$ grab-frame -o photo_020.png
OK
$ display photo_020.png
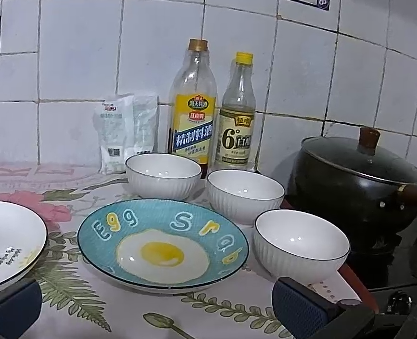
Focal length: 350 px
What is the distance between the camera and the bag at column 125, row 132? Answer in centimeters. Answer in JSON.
{"answer_cm": 64.3}
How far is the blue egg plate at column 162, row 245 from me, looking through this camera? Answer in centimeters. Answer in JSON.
{"answer_cm": 43.6}
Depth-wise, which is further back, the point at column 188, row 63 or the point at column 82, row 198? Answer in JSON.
{"answer": "point at column 188, row 63"}
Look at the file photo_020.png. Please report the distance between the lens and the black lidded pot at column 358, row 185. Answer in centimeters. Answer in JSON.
{"answer_cm": 53.1}
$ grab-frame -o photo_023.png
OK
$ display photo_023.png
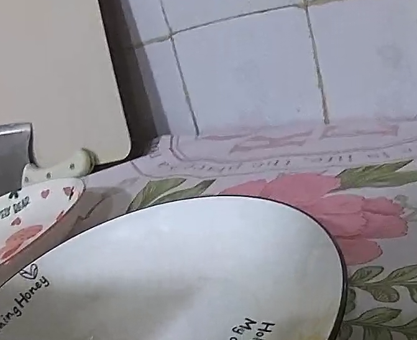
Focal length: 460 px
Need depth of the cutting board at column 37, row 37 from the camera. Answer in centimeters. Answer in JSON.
{"answer_cm": 52.5}
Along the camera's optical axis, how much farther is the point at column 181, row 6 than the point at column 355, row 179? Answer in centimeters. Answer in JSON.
{"answer_cm": 16.0}
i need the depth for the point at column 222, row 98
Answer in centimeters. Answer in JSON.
{"answer_cm": 51.6}
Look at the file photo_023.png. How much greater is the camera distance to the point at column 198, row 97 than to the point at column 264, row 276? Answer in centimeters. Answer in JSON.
{"answer_cm": 33.4}
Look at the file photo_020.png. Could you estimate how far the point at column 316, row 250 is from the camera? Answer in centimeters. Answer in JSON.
{"answer_cm": 44.1}
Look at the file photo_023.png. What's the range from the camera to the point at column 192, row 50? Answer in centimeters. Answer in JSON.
{"answer_cm": 50.7}
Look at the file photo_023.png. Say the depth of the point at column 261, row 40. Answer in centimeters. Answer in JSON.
{"answer_cm": 47.2}
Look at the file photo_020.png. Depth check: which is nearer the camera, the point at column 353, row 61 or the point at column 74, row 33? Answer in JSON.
{"answer": "point at column 74, row 33"}
